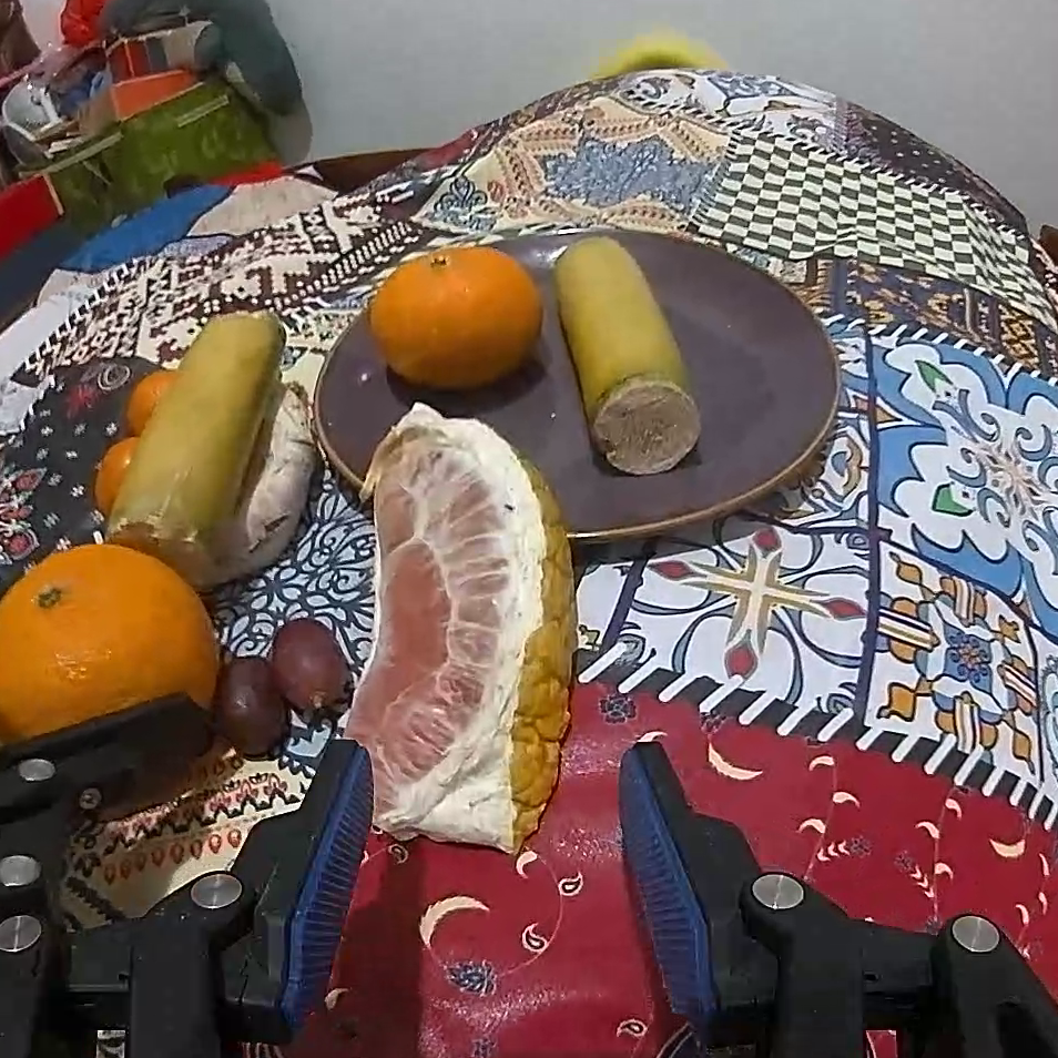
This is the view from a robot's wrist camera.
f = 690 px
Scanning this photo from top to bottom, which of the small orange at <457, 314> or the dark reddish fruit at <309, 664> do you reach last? The dark reddish fruit.
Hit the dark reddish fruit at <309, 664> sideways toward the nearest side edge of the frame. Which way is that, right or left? Left.
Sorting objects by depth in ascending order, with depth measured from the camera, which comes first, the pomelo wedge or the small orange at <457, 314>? The pomelo wedge.
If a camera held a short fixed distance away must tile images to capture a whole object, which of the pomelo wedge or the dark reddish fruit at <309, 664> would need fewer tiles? The dark reddish fruit.
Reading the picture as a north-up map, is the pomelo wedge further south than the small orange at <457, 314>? Yes.
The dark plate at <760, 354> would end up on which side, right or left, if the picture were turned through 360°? Right.
